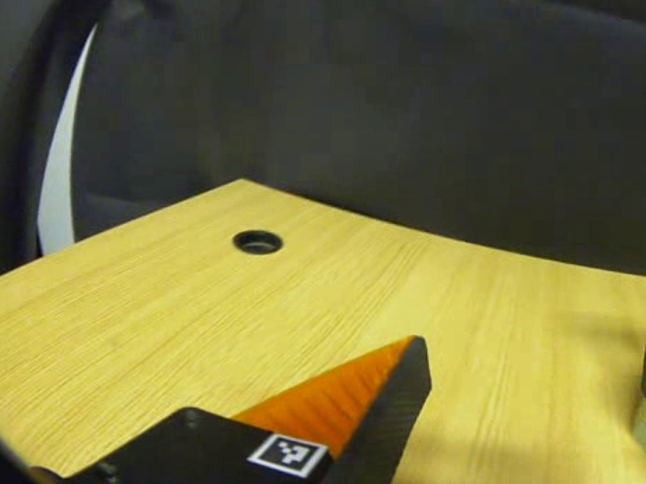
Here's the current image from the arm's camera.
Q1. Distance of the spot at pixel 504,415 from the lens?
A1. Roughly 25.9 cm.

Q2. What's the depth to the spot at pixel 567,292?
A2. Roughly 38.6 cm.

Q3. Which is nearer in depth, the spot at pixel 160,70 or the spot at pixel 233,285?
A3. The spot at pixel 233,285.

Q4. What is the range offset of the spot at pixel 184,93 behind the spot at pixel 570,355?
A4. Roughly 25.9 cm.

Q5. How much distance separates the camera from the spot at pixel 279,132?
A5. Roughly 57.4 cm.

